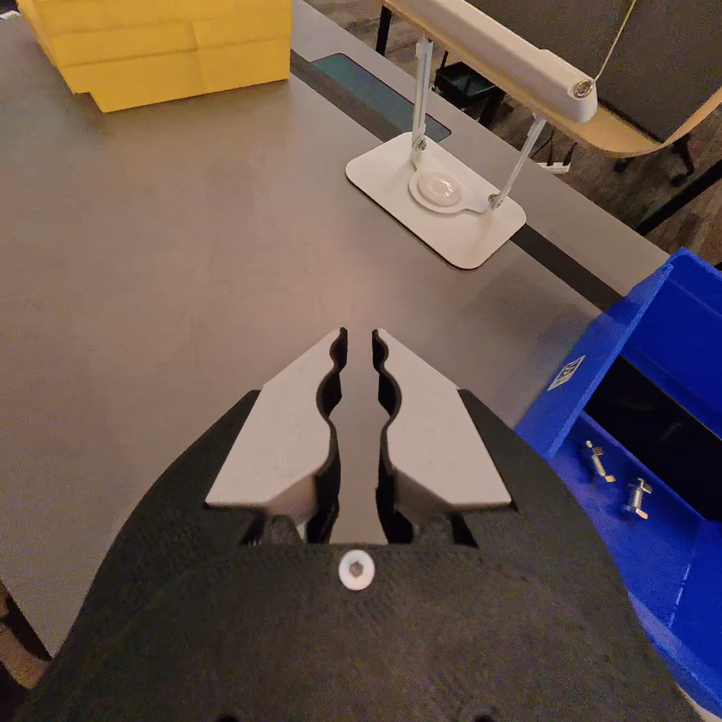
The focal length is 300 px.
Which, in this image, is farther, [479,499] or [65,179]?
[65,179]

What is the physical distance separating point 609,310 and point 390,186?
309 mm

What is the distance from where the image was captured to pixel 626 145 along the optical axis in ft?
0.766

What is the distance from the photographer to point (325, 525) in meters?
0.242

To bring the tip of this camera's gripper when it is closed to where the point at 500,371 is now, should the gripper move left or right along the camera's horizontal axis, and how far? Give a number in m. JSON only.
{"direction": "right", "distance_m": 0.149}

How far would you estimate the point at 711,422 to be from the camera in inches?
13.37

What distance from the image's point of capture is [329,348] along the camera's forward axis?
11.6 centimetres

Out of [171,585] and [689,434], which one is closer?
[171,585]

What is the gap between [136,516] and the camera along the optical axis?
0.061 metres

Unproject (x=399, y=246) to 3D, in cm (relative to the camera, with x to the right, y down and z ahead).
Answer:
(4.7, -14.1, 37.3)

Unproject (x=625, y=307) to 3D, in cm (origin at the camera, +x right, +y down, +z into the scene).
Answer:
(25.6, -5.1, 29.3)

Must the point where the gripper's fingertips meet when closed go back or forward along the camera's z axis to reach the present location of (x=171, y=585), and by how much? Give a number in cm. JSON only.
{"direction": "back", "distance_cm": 10.5}

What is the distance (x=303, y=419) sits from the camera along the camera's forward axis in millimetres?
83

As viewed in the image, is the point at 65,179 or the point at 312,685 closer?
the point at 312,685

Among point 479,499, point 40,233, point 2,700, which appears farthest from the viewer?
point 40,233

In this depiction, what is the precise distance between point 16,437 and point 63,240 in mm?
197

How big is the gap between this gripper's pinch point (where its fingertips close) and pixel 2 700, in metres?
0.332

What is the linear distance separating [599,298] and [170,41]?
0.610 metres

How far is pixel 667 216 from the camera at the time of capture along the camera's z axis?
1.452 m

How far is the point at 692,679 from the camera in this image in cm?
19.3

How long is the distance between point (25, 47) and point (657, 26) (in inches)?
28.15

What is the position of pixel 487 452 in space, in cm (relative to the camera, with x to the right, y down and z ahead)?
(3.1, 2.2, 7.4)

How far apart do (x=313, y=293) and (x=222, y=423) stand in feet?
0.858

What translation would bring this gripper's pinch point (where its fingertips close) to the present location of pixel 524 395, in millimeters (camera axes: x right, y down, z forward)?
(171, 51, 166)

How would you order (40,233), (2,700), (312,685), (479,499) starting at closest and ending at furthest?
(312,685) < (479,499) < (2,700) < (40,233)

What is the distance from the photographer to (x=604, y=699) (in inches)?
1.49

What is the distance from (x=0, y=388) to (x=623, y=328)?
1.666ft
